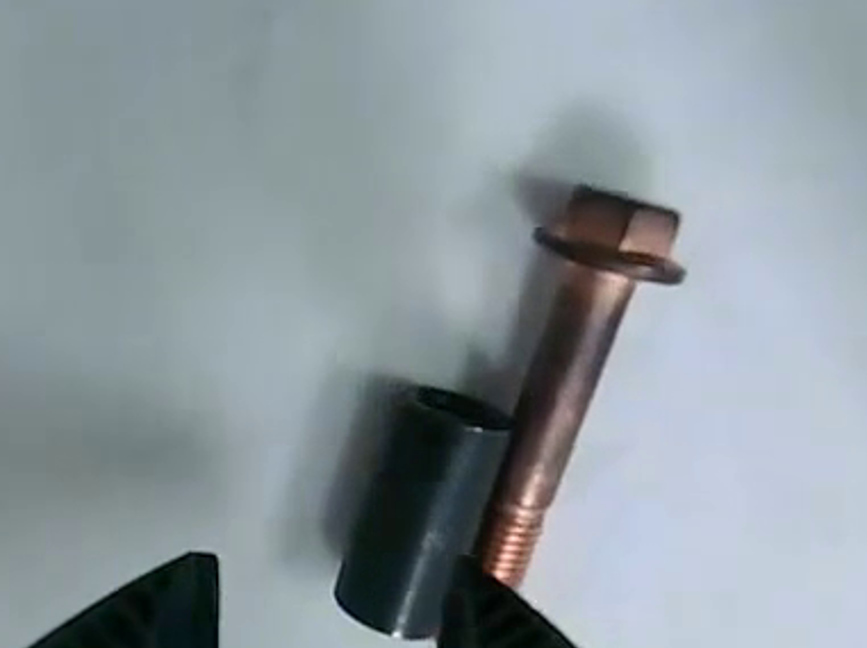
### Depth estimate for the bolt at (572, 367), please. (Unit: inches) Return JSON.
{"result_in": 5.6}

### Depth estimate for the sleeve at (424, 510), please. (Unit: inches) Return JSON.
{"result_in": 5.6}

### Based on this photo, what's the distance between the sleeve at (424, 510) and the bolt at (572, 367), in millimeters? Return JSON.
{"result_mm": 29}

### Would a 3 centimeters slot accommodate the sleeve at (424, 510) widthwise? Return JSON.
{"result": true}

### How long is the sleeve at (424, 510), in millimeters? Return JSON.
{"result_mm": 36}

